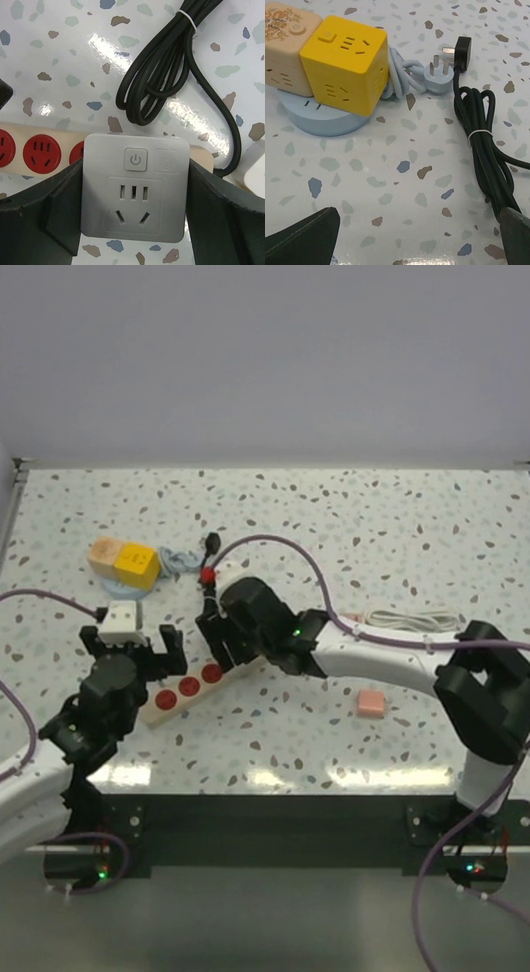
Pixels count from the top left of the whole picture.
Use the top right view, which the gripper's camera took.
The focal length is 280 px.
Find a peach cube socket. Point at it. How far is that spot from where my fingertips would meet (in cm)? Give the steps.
Where the fingertips would meet: pixel (418, 214), depth ≈ 14.8 cm
Peach cube socket: pixel (315, 66), depth ≈ 23.3 cm
Forward = object depth − fingertip depth = 23.3 − 14.8 = 8.5 cm
Right of the fingertips ≈ -9.2 cm
Down from the fingertips ≈ -11.0 cm
Total distance = √(forward² + right² + down²) = √(8.5² + (-9.2)² + (-11.0)²) = 16.7 cm
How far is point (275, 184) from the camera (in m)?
0.263
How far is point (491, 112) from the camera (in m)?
0.291
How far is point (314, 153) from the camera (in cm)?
28.4
